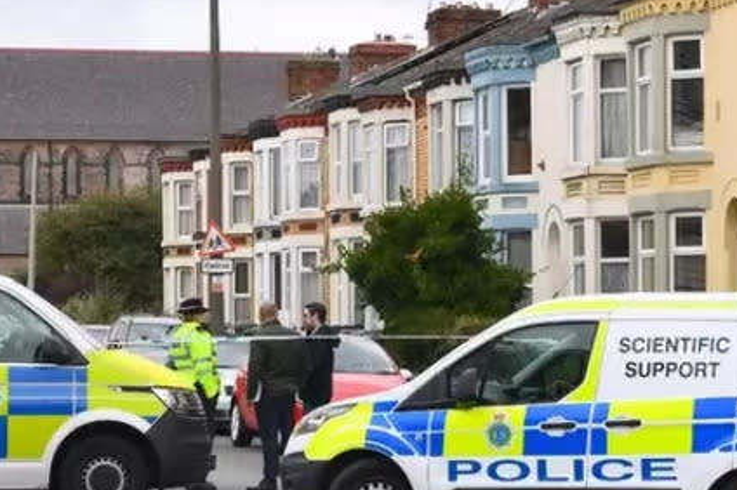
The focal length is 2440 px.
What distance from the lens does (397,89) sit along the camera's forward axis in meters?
52.0

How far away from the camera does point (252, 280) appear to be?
6445cm

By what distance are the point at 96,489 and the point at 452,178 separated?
28724 millimetres

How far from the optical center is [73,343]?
17.9 m

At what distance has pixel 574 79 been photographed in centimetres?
3979

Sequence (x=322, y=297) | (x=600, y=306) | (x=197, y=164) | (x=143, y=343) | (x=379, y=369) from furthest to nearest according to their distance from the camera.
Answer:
(x=197, y=164), (x=322, y=297), (x=143, y=343), (x=379, y=369), (x=600, y=306)

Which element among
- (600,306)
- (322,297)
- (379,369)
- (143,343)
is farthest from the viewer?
(322,297)

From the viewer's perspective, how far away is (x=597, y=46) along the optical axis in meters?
38.0

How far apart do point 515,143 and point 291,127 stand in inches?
631

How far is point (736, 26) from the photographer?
34238mm

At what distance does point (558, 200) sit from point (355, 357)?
1268 centimetres

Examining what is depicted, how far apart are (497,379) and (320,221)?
42.2 m

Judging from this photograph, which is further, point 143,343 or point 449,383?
point 143,343

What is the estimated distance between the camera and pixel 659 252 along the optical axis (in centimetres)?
3617

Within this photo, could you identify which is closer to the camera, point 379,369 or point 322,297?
point 379,369

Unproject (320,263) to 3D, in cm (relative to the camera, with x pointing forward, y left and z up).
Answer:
(5736, 112, -43)

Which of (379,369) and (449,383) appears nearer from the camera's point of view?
(449,383)

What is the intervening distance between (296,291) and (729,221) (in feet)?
81.5

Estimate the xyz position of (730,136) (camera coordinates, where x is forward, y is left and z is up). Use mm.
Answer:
(34510, -5105, 1534)

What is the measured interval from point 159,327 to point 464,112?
1247 cm

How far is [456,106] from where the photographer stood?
154 ft

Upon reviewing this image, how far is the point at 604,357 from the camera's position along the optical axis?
15244 mm

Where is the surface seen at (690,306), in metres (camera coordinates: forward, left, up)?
(15.04, -1.97, -0.38)
